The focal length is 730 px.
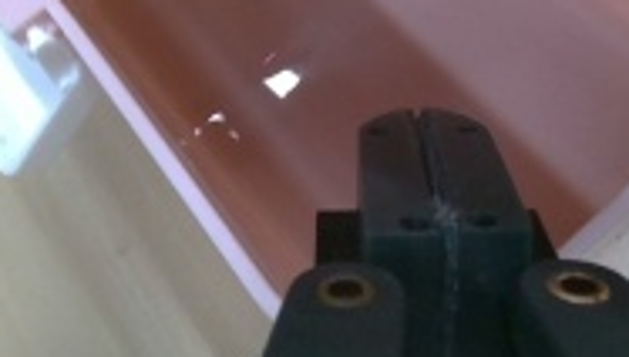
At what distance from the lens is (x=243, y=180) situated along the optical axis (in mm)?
251

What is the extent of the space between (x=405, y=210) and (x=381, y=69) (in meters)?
0.177

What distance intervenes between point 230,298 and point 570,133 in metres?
0.123

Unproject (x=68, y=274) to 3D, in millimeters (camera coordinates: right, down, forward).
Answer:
(-83, 32, 254)

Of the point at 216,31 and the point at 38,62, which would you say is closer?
the point at 38,62

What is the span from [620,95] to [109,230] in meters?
0.179

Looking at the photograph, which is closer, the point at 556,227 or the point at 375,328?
the point at 375,328

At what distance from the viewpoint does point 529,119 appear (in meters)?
0.240

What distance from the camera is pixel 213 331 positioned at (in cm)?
23.9

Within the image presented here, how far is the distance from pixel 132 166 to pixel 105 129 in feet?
0.062

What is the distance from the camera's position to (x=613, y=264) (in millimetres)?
225

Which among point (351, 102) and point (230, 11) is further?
point (230, 11)

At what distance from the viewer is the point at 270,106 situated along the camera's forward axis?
259 millimetres

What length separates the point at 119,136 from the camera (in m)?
0.267

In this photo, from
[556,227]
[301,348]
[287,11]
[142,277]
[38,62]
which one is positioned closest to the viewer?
[301,348]

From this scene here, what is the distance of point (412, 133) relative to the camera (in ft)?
0.362

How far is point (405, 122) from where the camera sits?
117 millimetres

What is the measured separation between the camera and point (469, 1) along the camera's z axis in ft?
0.847

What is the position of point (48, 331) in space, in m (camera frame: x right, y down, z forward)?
(-0.087, 0.050, 0.249)

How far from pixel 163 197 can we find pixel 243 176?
30 mm

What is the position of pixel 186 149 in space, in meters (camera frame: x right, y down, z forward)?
(-0.044, -0.010, 0.259)

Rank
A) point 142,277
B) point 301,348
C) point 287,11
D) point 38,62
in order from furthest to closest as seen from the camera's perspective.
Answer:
point 287,11 → point 142,277 → point 38,62 → point 301,348

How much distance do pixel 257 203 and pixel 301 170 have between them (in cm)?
1.8
